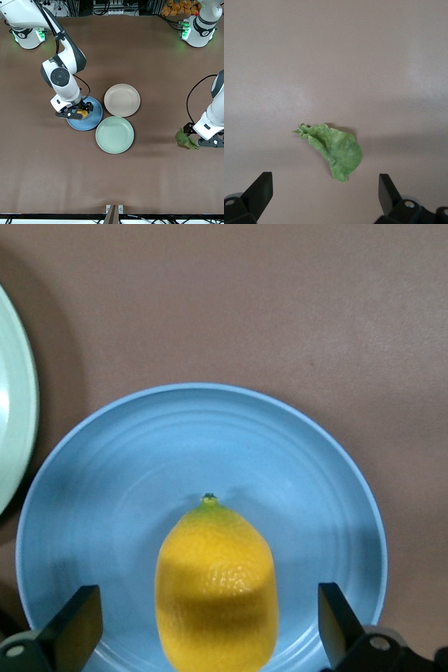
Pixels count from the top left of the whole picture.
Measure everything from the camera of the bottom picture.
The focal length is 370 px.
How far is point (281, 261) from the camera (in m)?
0.20
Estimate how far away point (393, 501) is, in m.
0.21
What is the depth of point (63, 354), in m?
0.21
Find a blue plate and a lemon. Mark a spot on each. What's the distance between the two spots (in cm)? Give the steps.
Blue plate: pixel (308, 461), depth ~ 19.6 cm
Lemon: pixel (216, 601), depth ~ 15.4 cm
Difference across the image ~ 7.4 cm
Depth difference = 19.6 - 15.4 = 4.2 cm
Straight-line distance = sqrt(difference across the image**2 + depth difference**2) = sqrt(7.4**2 + 4.2**2) = 8.5 cm
